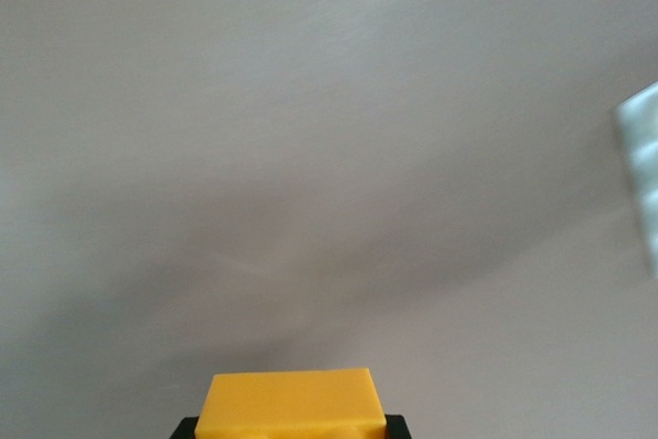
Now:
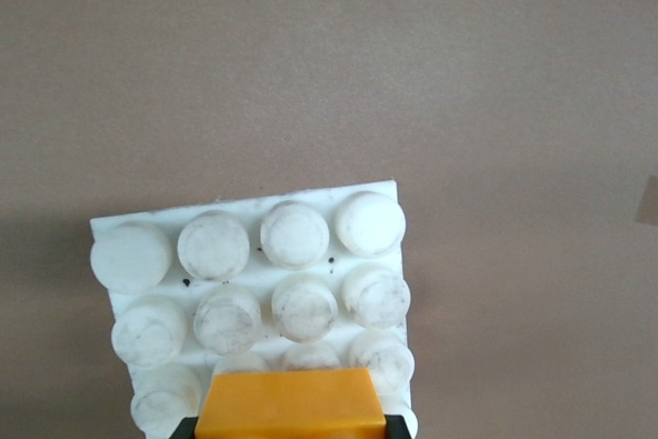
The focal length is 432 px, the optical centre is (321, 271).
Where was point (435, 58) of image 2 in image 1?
out of view
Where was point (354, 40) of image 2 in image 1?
out of view
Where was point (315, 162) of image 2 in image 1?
out of view
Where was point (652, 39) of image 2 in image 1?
out of view
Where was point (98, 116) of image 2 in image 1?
[613, 31]
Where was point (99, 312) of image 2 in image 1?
[615, 174]
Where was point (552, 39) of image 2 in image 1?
out of view
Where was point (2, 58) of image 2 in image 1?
[557, 16]
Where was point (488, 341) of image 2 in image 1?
out of view
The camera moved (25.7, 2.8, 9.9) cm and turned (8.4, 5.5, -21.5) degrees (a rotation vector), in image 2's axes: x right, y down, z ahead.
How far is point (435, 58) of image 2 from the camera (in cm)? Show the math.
In image 1: out of view, so can't triangulate
Depth by eye ≈ 18.2 cm
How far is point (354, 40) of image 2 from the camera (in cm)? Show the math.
In image 1: out of view, so can't triangulate
Depth by eye ≈ 17.6 cm
